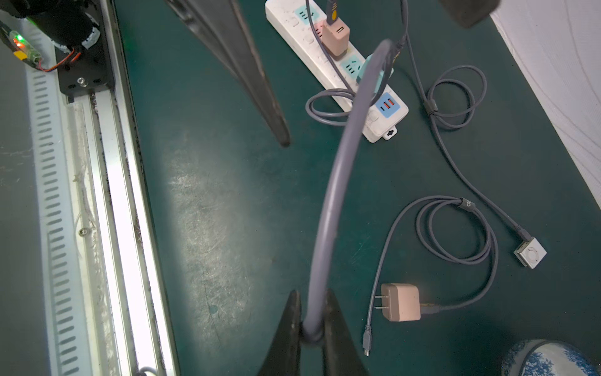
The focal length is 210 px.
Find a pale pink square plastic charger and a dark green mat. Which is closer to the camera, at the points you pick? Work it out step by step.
Pale pink square plastic charger: pixel (401, 301), depth ≈ 28.5 cm
Dark green mat: pixel (227, 212), depth ≈ 31.9 cm
Comparison: 28.5 < 31.9
Closer to the camera: pale pink square plastic charger
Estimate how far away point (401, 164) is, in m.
0.367
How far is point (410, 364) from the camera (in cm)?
29.5
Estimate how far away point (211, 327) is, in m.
0.282
